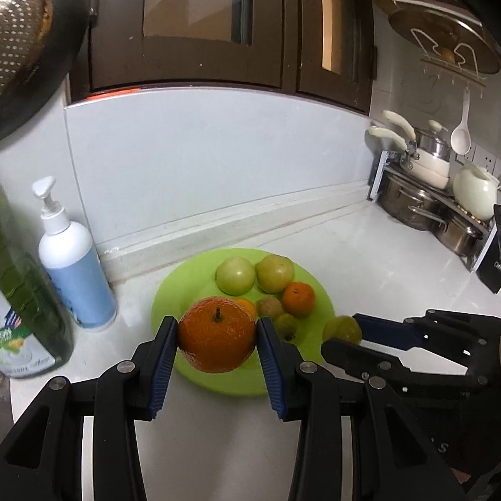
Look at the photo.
> From the camera, how far is the green dish soap bottle?
about 16.1 cm
> What depth does the camera see the green plate at?
about 31.2 cm
> For my lab report, what is the width of the large orange seen at (216, 328)?
about 3.7 cm
> In this picture, how far from the camera is the large orange seen at (216, 328)?
about 10.3 cm
